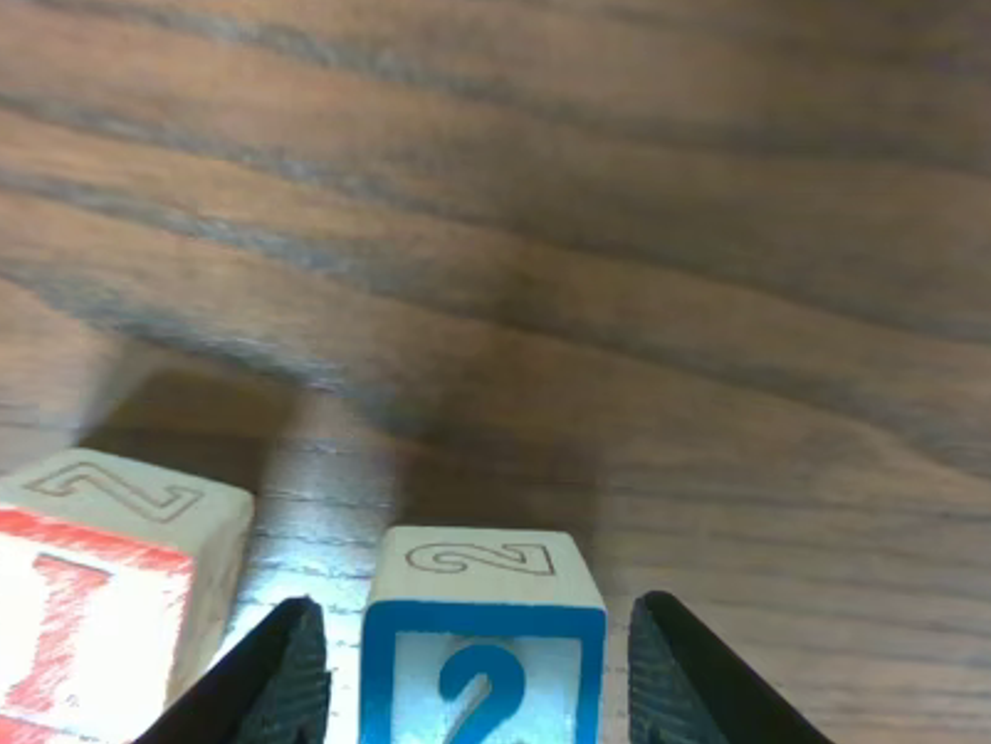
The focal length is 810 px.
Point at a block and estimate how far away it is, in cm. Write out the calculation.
Position in the image: (483, 651)
Edges: (361, 667), (601, 673)
Apparent span = sqrt((601 - 361)^2 + (673 - 667)^2) = 240 px
True span: about 2.9 cm
Depth = focal length * true span / apparent span = 810 * 2.9 / 240 = 9.8 cm
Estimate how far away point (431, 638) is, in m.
0.095
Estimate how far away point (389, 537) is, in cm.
11.7
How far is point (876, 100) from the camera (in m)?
0.123
